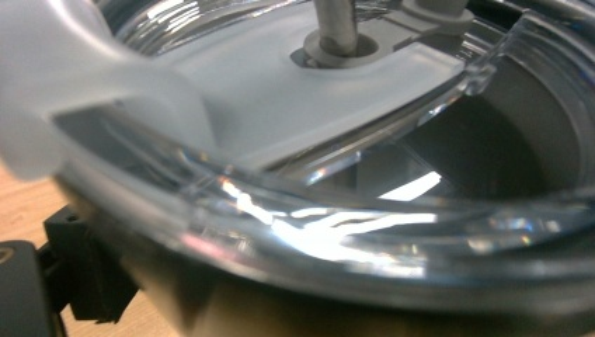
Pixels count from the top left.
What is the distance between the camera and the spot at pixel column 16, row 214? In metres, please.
0.263 m, roughly.

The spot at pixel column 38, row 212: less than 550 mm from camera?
Yep.

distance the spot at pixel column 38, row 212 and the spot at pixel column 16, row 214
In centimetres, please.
The distance is about 1.8 cm.

